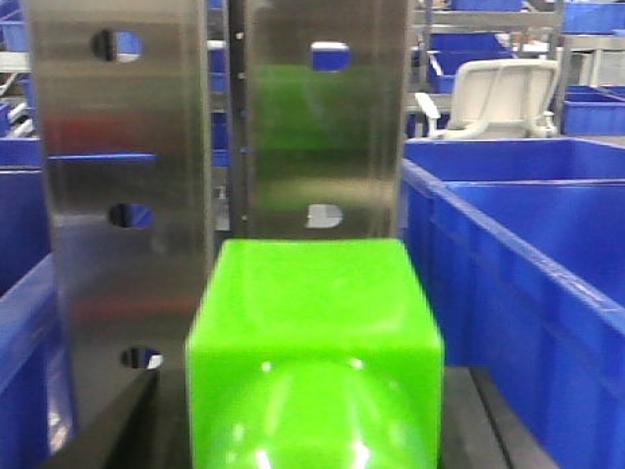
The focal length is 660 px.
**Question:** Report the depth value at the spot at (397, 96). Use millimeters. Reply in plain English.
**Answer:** The spot at (397, 96) is at a depth of 200 millimeters.

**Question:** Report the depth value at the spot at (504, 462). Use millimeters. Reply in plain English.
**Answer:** The spot at (504, 462) is at a depth of 85 millimeters.

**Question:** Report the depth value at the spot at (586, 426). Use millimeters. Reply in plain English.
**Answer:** The spot at (586, 426) is at a depth of 305 millimeters.

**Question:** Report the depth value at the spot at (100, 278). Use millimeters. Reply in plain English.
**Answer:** The spot at (100, 278) is at a depth of 207 millimeters.

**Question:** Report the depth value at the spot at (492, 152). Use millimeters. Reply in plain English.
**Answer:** The spot at (492, 152) is at a depth of 966 millimeters.

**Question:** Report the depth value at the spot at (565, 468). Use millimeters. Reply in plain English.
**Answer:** The spot at (565, 468) is at a depth of 331 millimeters.

